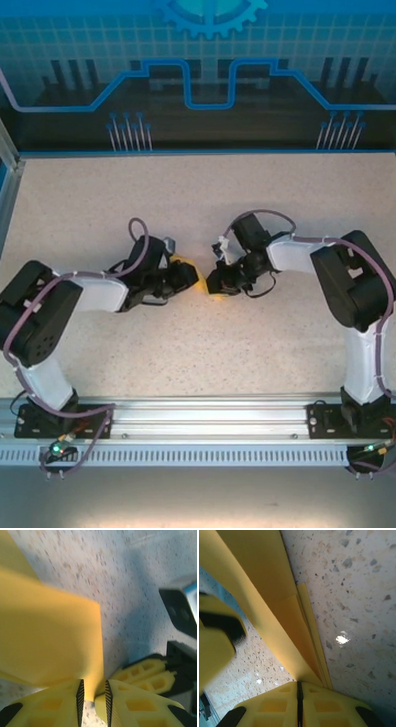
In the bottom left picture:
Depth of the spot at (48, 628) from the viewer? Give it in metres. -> approximately 0.098 m
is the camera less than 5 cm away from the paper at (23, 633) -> no
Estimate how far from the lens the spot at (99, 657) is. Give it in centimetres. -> approximately 13.4 cm
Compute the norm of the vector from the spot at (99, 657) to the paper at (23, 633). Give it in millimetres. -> approximately 67 mm
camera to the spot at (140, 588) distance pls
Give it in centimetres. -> approximately 17.8 cm
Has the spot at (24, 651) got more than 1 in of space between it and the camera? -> yes
